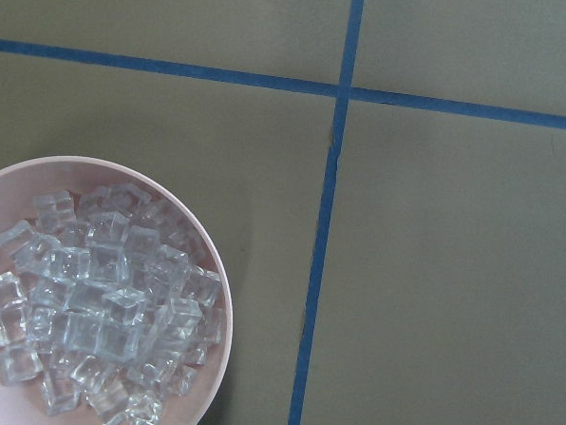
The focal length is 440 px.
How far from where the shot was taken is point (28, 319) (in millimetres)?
318

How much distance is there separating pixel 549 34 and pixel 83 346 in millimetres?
429

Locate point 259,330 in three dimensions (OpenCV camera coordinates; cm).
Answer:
(-1.9, 9.7, 36.2)

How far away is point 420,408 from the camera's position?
14.27 inches

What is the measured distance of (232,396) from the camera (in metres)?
0.364

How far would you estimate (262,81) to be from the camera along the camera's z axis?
14.09 inches

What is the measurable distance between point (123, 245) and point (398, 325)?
224mm

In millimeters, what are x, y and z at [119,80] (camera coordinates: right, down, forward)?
(-135, -109, 360)

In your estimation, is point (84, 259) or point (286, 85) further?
point (286, 85)

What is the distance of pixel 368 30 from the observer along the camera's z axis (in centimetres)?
35.6

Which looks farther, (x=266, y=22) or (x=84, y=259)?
(x=266, y=22)

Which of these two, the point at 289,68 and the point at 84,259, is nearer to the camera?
the point at 84,259

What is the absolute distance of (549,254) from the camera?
35.9 centimetres

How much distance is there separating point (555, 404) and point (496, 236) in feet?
0.481

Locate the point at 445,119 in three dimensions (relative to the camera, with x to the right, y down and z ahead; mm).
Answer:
(132, -76, 358)

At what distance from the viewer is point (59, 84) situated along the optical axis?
1.182 feet

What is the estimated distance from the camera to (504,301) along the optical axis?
360 millimetres

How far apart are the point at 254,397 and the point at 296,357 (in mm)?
49

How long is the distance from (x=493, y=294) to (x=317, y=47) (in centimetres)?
24.7

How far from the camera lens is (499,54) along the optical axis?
0.356 metres

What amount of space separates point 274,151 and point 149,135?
10.4cm
